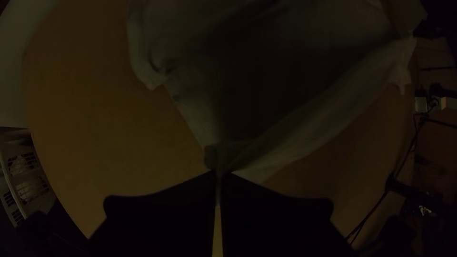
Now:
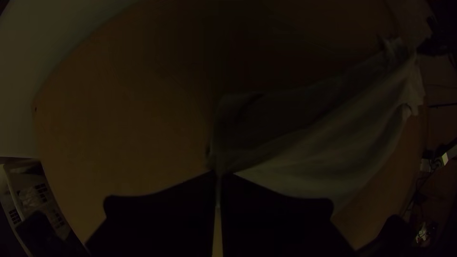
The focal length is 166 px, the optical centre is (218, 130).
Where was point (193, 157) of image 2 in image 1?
[120, 30]
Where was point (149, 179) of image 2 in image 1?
[89, 57]
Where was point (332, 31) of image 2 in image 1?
out of view
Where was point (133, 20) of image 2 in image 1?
out of view
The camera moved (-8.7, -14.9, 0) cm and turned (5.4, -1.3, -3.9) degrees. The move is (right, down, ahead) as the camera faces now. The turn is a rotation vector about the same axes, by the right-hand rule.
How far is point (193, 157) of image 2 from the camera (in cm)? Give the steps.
Same point in image 1: (120, 30)
Lens distortion: too large to triangulate
Estimated depth ≈ 16.9 cm
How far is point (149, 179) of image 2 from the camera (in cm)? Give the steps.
Same point in image 1: (89, 57)
Lens distortion: too large to triangulate
Estimated depth ≈ 16.6 cm
